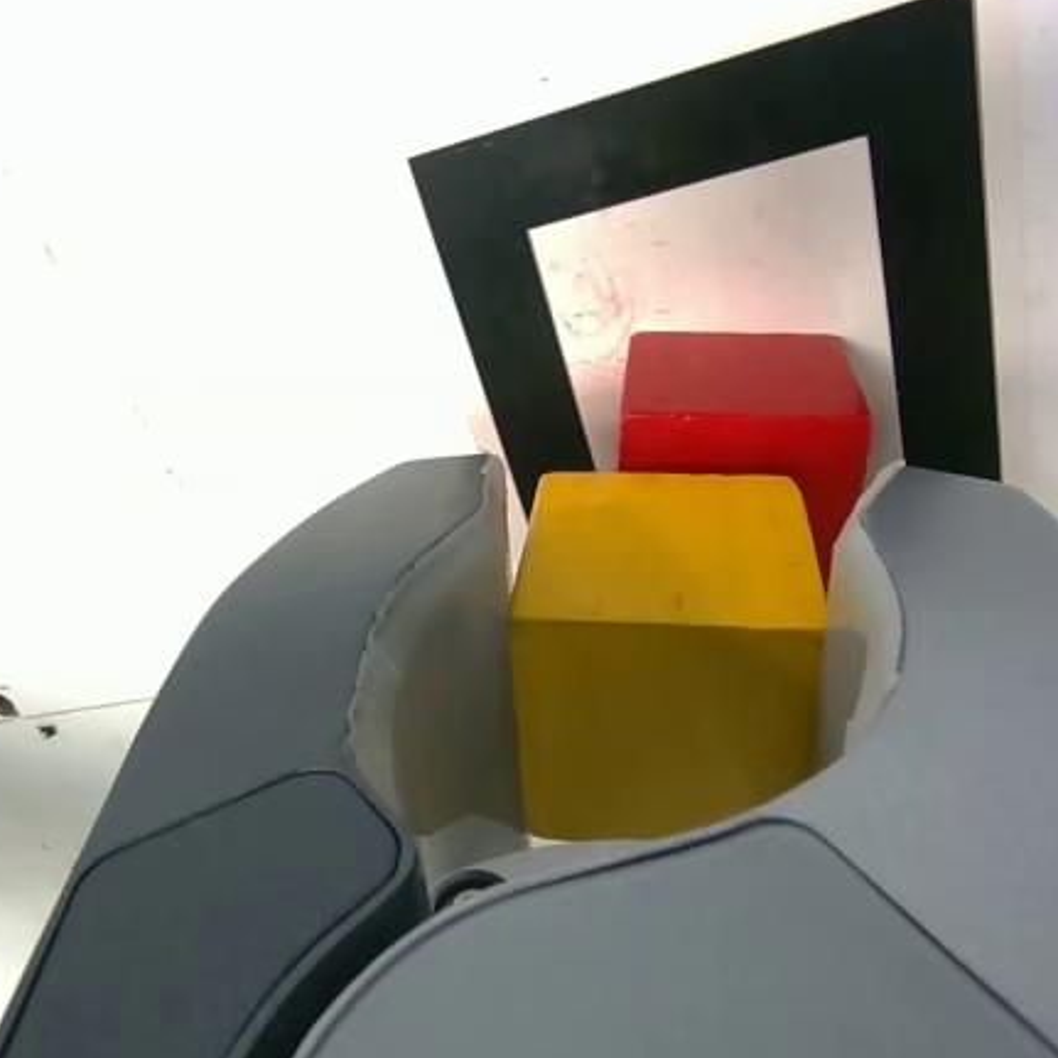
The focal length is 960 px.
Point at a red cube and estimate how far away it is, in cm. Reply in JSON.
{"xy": [749, 418], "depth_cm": 15.0}
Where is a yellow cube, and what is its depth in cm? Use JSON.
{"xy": [668, 651], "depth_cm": 11.9}
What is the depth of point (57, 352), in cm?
20.8
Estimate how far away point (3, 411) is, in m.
0.218
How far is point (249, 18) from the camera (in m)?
0.168
